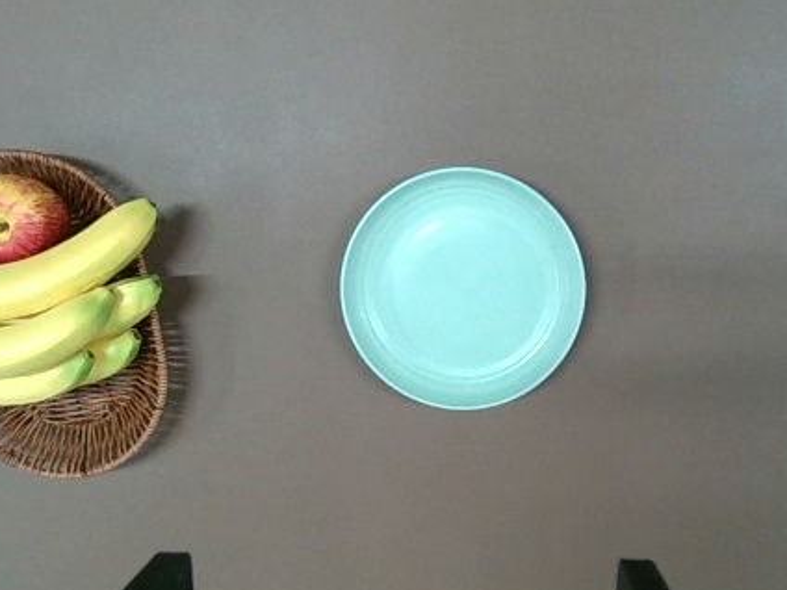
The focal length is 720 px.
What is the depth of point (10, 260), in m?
0.548
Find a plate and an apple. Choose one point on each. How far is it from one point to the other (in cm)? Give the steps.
Plate: pixel (464, 288), depth ~ 60.3 cm
Apple: pixel (10, 216), depth ~ 53.8 cm
Gap in the image plane ~ 34.8 cm
Depth gap = 60.3 - 53.8 = 6.5 cm
Straight-line distance = sqrt(gap in the image plane**2 + depth gap**2) = sqrt(34.8**2 + 6.5**2) = 35.4 cm
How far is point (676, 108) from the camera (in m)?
0.571
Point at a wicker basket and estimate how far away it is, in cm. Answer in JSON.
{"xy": [64, 422], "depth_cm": 63.7}
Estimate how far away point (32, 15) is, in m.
0.579
